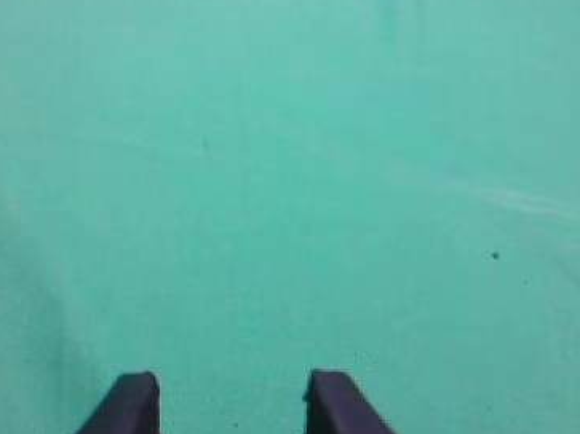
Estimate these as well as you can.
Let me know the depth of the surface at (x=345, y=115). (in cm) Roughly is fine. ~43cm
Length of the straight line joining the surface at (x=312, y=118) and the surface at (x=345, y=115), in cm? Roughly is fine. ~2cm
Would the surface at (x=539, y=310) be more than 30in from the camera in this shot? nope
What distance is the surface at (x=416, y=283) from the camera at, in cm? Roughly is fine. ~34cm
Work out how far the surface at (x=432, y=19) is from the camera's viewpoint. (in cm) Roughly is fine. ~52cm
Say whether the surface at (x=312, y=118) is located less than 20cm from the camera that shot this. nope
